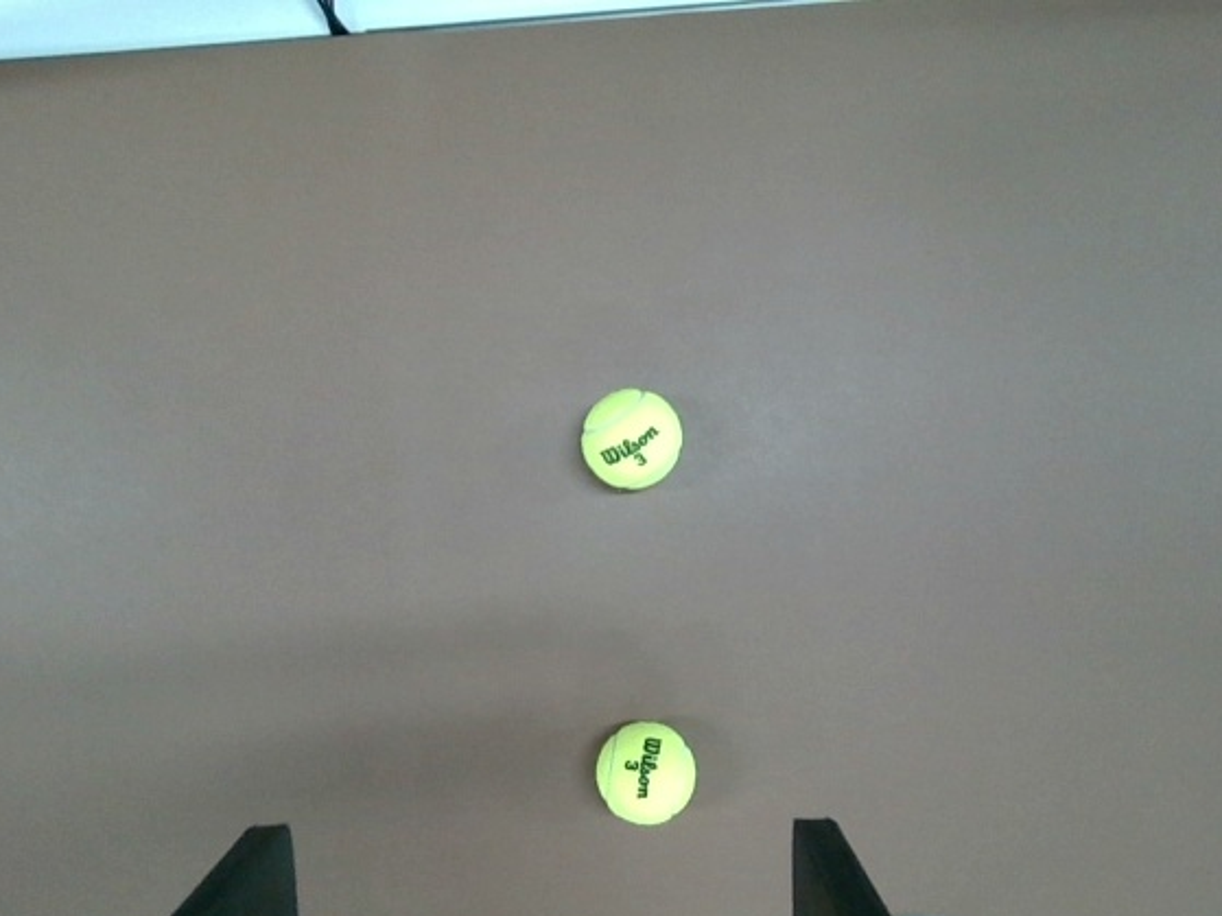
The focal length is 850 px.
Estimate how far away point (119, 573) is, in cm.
62.0
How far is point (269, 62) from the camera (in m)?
0.611
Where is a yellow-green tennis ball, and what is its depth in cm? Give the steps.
Position in the image: (645, 770)
Opposite edges: (610, 738), (681, 809)
Apparent size = √((681 - 610)² + (809 - 738)²) = 100 px
Actual size ≈ 6.6 cm
Depth = focal length · actual size / apparent size = 850 · 6.6 / 100 = 56.1 cm
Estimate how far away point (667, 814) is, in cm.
56.6
